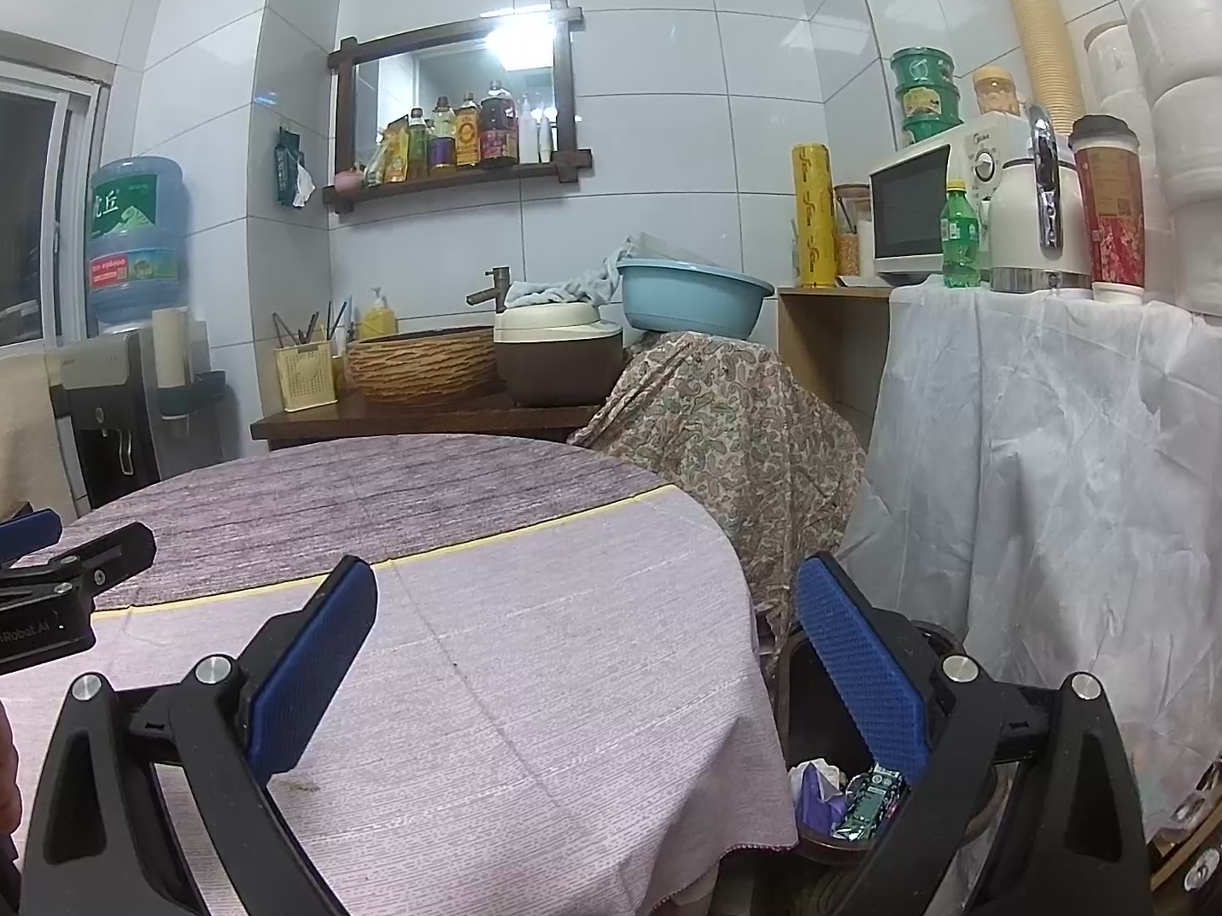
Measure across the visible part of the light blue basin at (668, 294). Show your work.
Real size ≈ 30.0 cm
Edge pixels: (621, 291), (760, 304)
Size in pixels = √((760 − 621)² + (304 − 291)²) = 140 px
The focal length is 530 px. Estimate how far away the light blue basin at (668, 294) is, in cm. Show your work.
Depth = focal length × real size ÷ size in pixels = 530 × 30.0 ÷ 140 = 113.6 cm
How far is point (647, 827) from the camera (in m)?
0.168
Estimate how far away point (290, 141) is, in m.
1.095
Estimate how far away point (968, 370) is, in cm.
54.1
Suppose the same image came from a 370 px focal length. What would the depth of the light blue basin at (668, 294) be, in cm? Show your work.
Depth = focal length × real size ÷ size in pixels = 370 × 30.0 ÷ 140 = 79.3 cm
